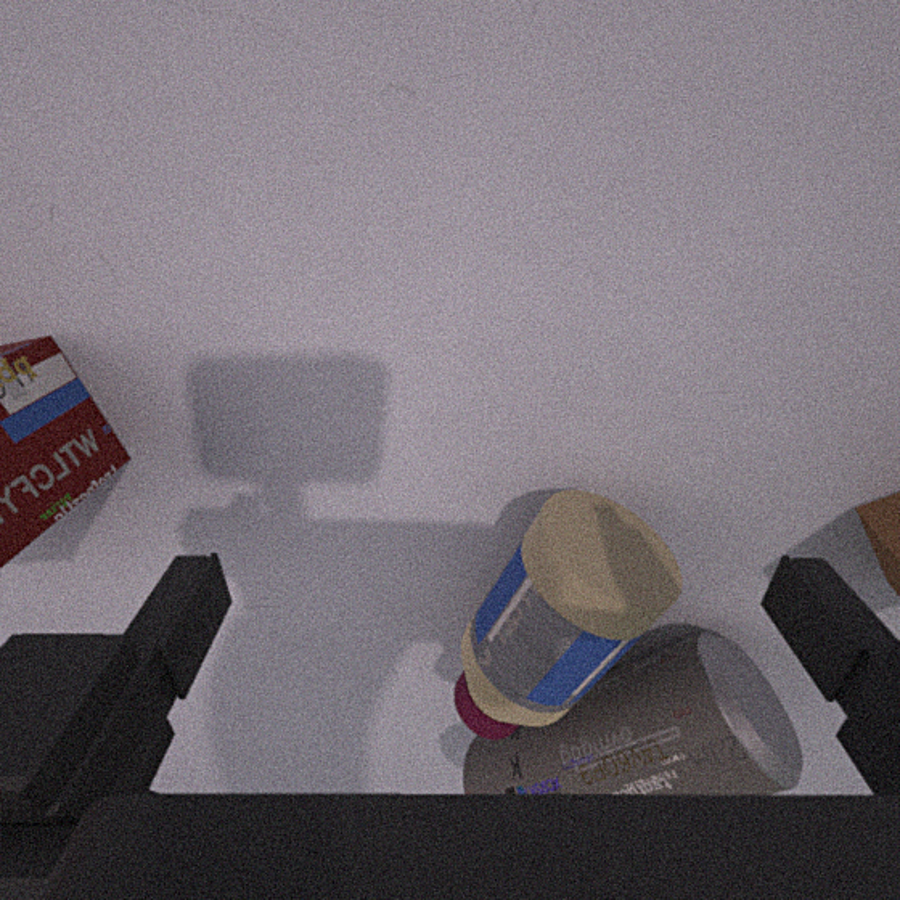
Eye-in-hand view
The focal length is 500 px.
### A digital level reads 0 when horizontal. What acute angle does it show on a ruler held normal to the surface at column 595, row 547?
0°

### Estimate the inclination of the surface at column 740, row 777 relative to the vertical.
76°

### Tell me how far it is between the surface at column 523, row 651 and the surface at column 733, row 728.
7.4 cm

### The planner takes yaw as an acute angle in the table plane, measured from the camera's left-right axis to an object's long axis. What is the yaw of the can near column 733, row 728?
49°

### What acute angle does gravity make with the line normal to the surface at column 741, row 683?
90°

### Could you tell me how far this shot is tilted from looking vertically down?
34°

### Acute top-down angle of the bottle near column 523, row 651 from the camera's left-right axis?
70°

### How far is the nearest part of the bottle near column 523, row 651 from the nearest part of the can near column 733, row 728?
1.3 cm

